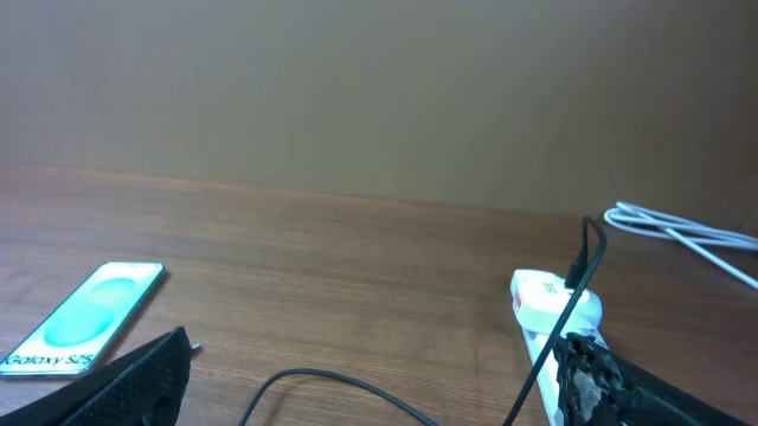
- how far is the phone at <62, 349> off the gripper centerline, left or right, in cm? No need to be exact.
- Estimate: 25cm to the left.
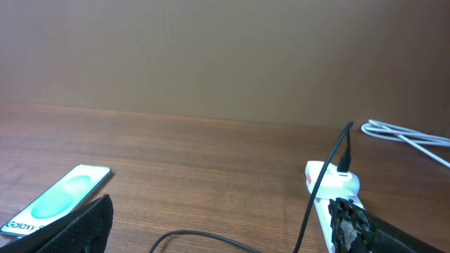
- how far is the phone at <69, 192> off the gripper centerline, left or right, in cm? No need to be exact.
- Estimate: 24cm to the left.
